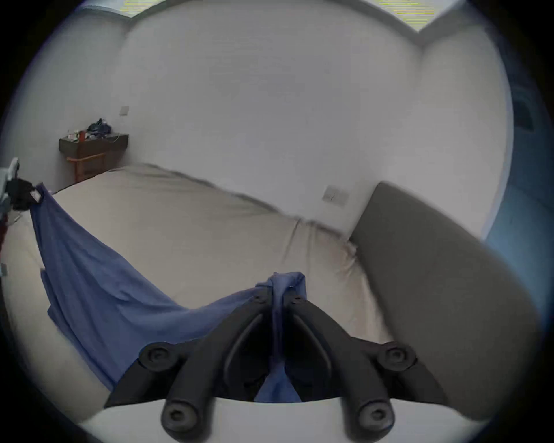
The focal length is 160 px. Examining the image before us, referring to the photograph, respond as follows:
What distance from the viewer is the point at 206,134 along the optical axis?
3.332 feet

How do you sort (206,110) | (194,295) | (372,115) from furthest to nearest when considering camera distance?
1. (206,110)
2. (372,115)
3. (194,295)

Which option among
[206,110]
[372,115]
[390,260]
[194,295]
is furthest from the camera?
[206,110]

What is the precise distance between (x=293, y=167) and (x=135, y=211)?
97.6 centimetres

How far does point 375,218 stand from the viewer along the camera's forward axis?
923 mm

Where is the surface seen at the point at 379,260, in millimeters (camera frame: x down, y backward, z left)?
(205, -748, -543)

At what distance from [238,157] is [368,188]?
0.956 meters

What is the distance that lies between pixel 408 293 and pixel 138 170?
1.835 meters

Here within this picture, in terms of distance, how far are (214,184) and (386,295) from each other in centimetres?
129.5

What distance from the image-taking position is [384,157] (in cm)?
94.8

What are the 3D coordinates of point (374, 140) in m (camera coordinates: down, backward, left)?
(-0.558, -0.913, -0.669)

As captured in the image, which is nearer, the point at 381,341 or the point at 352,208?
the point at 381,341

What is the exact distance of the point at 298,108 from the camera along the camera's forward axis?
2.931 ft

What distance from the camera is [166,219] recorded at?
25.65 inches

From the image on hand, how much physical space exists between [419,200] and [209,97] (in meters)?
1.442

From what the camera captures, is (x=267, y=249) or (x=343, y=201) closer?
(x=267, y=249)

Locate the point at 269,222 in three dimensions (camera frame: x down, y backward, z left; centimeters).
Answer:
(0.1, -100.2, 4.3)

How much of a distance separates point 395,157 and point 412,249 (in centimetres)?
75.7

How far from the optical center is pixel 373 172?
3.310 ft

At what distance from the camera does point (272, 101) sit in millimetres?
889

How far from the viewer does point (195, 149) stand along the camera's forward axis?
1066 mm

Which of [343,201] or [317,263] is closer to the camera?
[317,263]

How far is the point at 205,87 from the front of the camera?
0.856 meters
